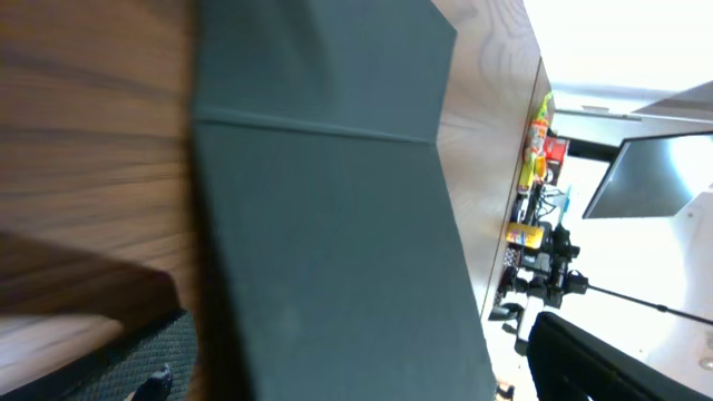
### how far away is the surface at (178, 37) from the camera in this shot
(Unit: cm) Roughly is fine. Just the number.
8

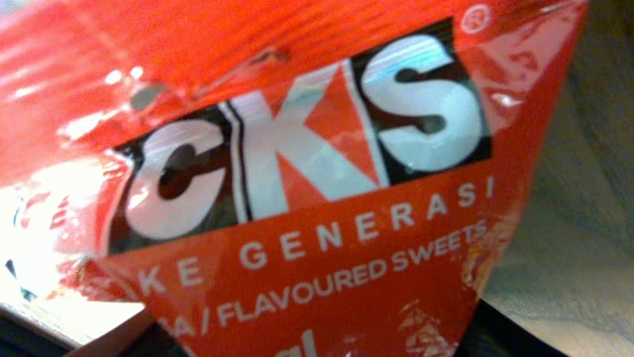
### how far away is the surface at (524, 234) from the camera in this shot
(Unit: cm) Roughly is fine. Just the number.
8

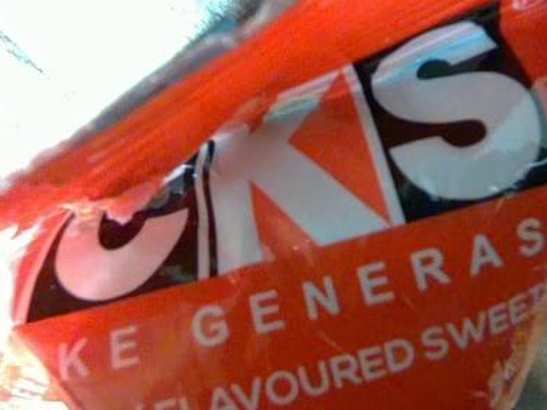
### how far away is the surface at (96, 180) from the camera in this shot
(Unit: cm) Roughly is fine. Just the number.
9

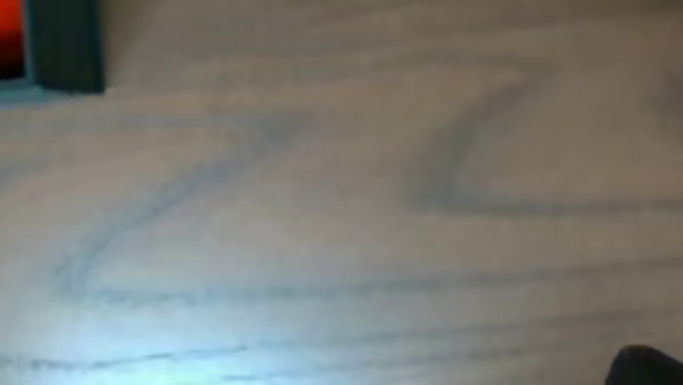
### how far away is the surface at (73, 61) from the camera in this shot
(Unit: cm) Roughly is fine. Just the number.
25

